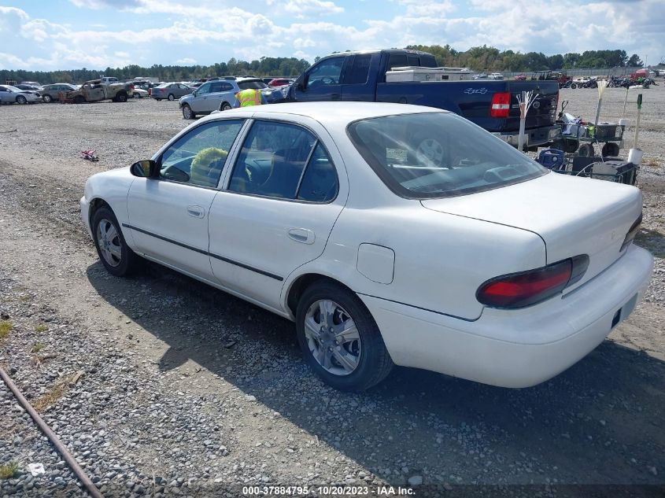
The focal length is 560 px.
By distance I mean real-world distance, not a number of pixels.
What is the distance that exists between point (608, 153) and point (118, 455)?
8.11 meters

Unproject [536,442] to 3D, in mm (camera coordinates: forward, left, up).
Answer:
(2928, -1069, -1015)

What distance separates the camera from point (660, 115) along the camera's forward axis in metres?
21.4

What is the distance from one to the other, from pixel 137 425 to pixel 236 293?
3.89ft

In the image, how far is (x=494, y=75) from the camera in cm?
1453

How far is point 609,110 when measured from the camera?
2367cm

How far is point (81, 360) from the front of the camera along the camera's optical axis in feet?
12.6

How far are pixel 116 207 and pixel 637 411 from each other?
4.27 m

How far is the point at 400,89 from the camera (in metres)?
9.15

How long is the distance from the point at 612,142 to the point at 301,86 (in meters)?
6.11

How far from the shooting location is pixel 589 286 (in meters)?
2.94

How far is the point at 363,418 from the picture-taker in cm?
317

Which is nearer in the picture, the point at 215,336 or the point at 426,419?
the point at 426,419

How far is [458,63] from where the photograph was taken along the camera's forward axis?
151 feet

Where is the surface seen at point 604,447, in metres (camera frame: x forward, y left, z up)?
(2.88, -1.40, -1.02)

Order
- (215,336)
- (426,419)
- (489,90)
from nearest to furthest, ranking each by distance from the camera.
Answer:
(426,419)
(215,336)
(489,90)

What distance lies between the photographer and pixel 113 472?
2.80 metres

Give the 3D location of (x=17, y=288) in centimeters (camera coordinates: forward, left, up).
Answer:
(516, 291, -36)

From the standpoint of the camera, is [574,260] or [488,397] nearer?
[574,260]

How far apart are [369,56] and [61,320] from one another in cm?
778

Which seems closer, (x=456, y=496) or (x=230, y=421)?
(x=456, y=496)

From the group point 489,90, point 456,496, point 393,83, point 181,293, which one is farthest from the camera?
point 393,83

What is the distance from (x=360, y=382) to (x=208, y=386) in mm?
983
